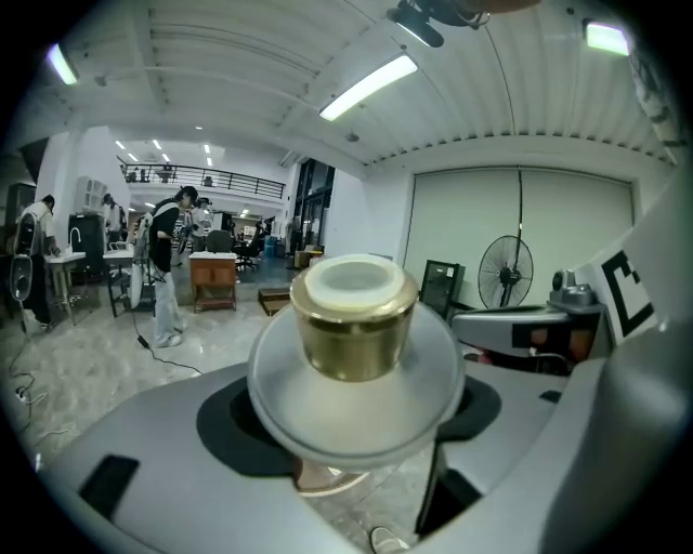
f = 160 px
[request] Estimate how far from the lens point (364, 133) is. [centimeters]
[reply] It's roughly 202.1 cm from the lens.
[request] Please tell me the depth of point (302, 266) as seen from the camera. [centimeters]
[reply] Roughly 443.2 cm from the viewpoint.
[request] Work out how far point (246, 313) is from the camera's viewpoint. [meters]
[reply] Its depth is about 1.993 m.
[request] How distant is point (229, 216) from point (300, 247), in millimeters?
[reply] Roughly 3274 mm in a straight line.
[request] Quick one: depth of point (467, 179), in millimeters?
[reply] About 1926 mm from the camera.
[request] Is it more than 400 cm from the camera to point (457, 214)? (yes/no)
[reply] No
